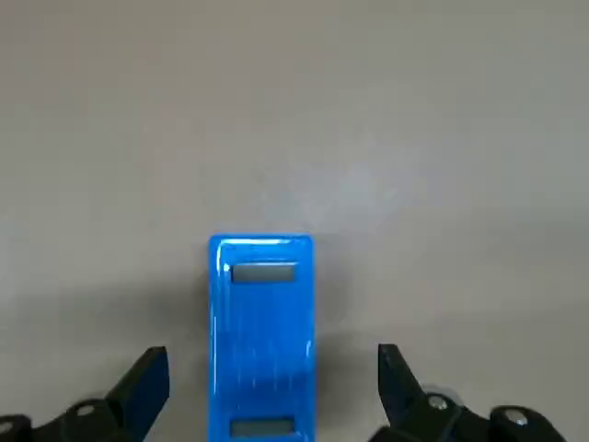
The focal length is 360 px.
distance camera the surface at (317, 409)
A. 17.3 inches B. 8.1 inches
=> B. 8.1 inches
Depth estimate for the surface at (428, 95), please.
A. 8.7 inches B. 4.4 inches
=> A. 8.7 inches
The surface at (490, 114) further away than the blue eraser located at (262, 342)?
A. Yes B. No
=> A. Yes
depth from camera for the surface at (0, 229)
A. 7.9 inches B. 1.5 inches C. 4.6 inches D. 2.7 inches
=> A. 7.9 inches
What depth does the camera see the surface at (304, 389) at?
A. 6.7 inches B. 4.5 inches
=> A. 6.7 inches
